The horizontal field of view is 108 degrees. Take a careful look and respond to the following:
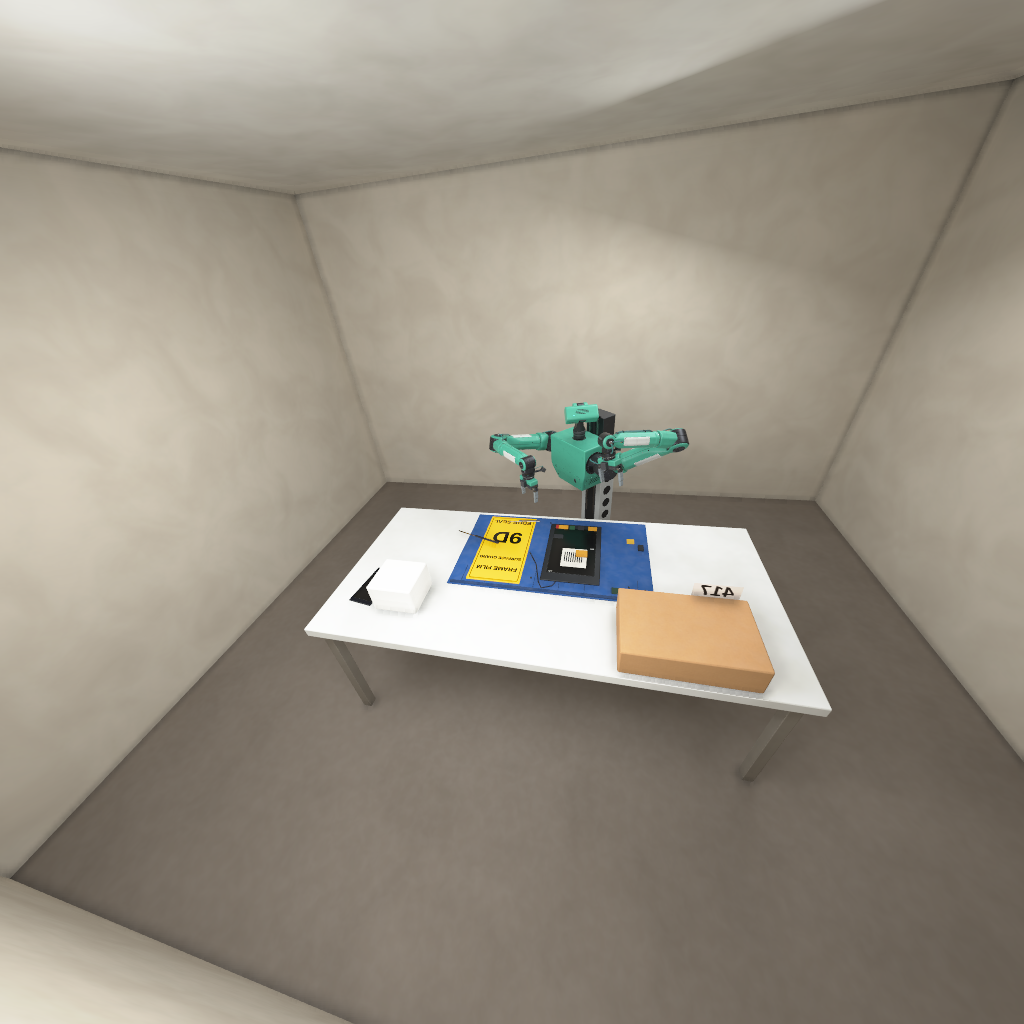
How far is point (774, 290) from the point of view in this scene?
8.404 feet

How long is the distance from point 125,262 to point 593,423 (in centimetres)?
262.0

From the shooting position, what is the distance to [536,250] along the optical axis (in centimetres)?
272.3

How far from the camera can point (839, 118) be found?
206.6 centimetres

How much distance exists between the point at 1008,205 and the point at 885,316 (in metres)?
0.686

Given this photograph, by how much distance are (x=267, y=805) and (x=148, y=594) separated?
132.8 cm

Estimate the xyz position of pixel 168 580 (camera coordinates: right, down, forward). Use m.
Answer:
(-2.033, 0.405, 2.158)

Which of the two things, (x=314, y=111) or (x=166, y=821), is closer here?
(x=314, y=111)

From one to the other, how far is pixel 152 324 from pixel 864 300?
4432 mm

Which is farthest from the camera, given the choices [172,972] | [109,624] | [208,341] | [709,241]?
[709,241]

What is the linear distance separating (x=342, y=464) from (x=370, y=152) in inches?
92.33

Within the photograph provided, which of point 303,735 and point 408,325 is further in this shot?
point 408,325

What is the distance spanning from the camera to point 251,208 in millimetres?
2521

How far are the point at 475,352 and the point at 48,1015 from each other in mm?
3479

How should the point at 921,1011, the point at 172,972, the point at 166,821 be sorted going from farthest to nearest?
the point at 166,821, the point at 921,1011, the point at 172,972

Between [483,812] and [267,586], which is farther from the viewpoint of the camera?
[267,586]

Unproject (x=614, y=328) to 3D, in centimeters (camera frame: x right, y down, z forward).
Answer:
(81.7, -146.3, 290.8)

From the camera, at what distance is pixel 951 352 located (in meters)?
2.125

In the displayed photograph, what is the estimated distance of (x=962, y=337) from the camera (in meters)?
2.065

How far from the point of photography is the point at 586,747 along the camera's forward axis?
1.856 m

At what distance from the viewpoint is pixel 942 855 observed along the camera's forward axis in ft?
4.729

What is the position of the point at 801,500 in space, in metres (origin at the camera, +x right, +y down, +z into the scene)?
(2.685, -0.107, 3.383)

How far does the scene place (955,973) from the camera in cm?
121.6
